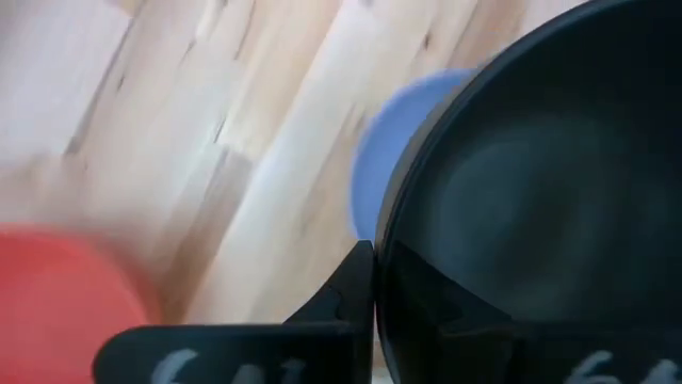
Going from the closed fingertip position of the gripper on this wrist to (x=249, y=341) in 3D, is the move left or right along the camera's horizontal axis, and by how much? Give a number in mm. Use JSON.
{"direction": "left", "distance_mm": 20}

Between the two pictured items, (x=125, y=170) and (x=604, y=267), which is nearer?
(x=604, y=267)

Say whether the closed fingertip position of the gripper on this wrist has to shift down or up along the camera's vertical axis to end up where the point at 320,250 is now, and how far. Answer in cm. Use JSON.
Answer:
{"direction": "down", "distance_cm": 2.5}

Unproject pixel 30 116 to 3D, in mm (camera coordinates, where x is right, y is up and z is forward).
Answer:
(-229, 57, 249)

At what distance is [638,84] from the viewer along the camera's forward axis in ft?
0.379

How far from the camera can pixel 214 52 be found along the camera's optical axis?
0.260 m

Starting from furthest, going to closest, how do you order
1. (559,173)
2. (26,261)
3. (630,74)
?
(26,261) > (559,173) > (630,74)

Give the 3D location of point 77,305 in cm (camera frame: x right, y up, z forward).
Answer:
(-20.1, -8.3, 25.6)

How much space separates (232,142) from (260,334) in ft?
0.819

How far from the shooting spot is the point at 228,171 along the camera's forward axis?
26.7cm

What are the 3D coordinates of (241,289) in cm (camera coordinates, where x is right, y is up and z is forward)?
(-8.2, -7.5, 27.3)

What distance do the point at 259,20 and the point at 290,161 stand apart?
0.359 feet

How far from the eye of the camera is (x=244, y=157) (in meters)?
0.267

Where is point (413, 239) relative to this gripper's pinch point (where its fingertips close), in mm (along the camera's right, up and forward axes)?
(15, 3, 14)

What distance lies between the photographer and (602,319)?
0.455 ft

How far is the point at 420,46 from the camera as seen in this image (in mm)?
276

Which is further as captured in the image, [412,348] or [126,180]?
[126,180]

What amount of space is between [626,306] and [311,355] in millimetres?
158

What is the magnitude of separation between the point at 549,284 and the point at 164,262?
0.257 meters

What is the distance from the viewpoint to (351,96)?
0.894ft

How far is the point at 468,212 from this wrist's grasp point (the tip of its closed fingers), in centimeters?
4.6

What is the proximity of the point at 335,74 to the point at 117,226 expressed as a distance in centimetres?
20.4

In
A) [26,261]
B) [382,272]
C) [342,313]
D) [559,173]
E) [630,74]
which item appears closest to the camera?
[342,313]

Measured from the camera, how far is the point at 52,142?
25.2cm

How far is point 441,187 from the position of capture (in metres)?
0.129

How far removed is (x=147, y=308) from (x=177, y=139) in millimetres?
123

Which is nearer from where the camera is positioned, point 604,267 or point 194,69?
point 604,267
